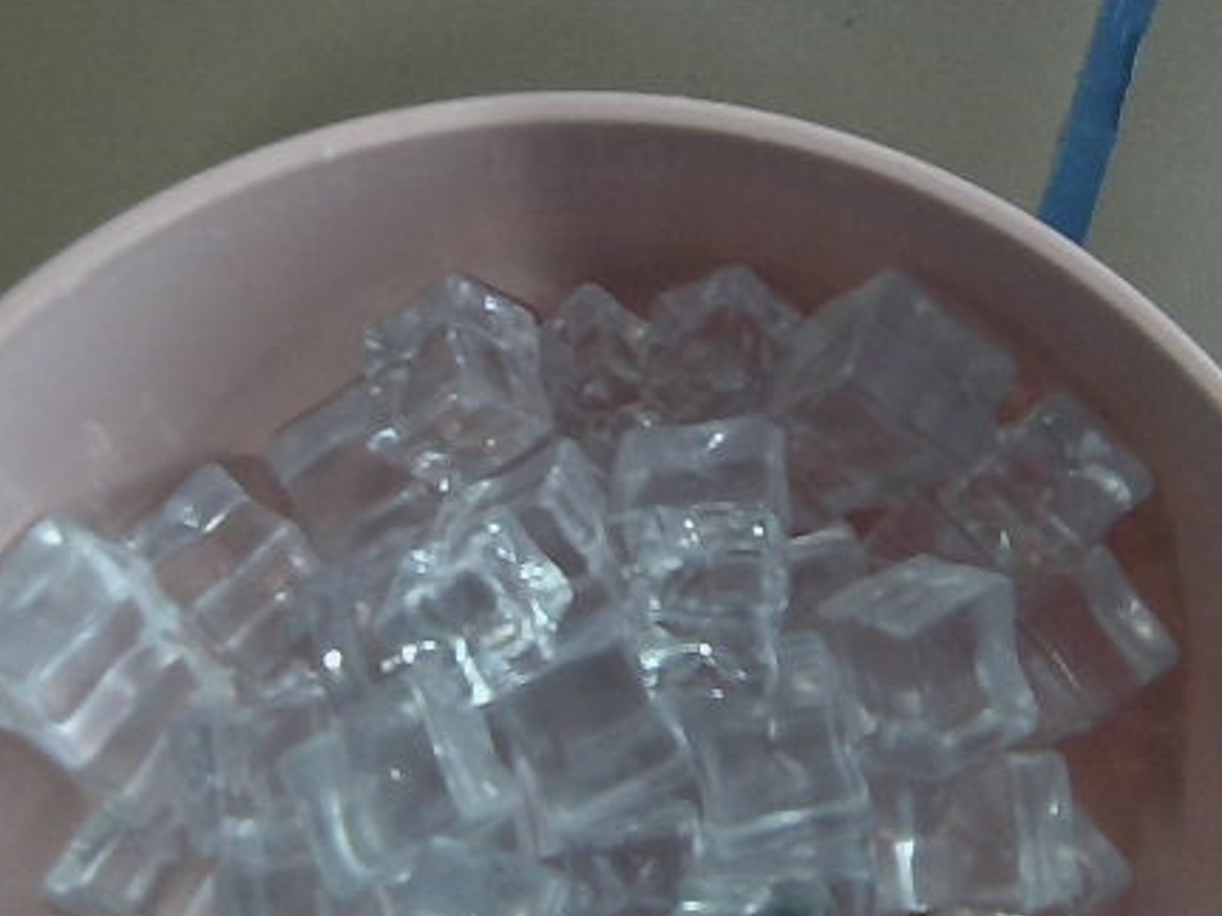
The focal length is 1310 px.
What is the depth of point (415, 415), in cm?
20.3
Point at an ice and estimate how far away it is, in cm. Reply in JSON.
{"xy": [925, 630], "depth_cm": 18.8}
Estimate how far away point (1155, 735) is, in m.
0.194
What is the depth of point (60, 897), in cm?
19.5
